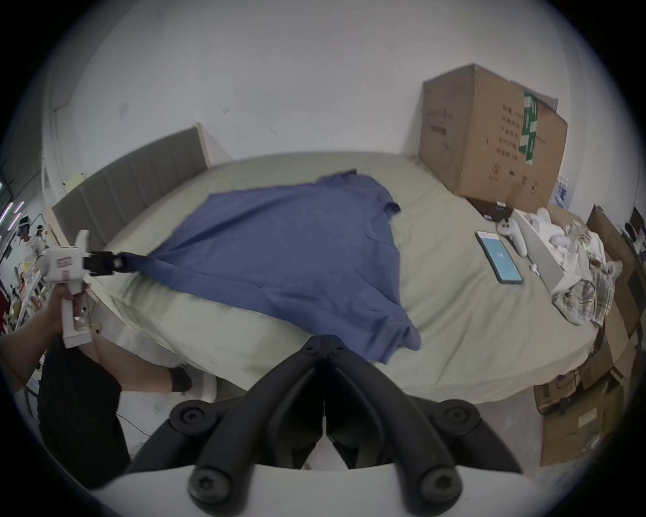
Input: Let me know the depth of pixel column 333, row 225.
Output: ~42.9 centimetres.
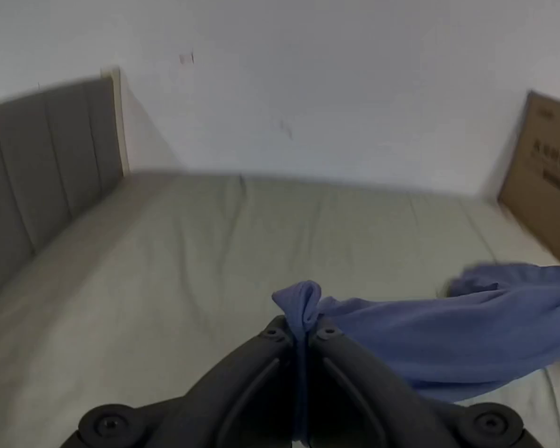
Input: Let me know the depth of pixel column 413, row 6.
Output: ~57.2 centimetres.
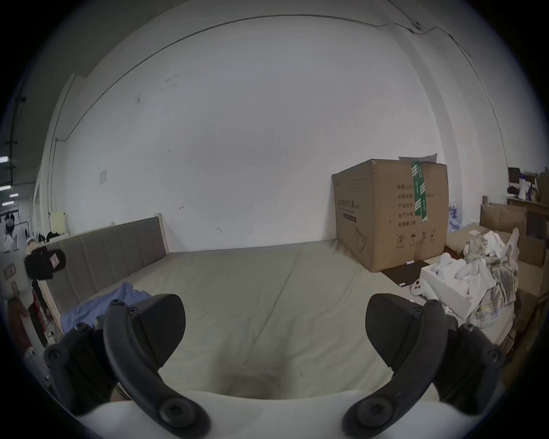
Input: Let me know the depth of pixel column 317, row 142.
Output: ~113.7 centimetres.
